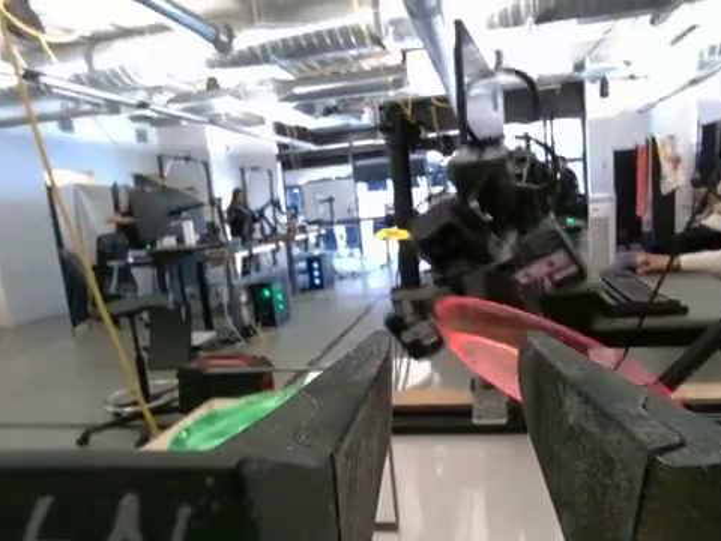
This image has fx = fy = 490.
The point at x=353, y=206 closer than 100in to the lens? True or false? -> false
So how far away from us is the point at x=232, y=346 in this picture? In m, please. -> 4.512m
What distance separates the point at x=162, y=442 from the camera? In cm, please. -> 45.3cm
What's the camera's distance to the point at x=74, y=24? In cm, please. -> 468.5cm
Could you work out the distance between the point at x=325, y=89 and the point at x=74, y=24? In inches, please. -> 92.7in
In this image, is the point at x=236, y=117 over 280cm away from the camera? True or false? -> true
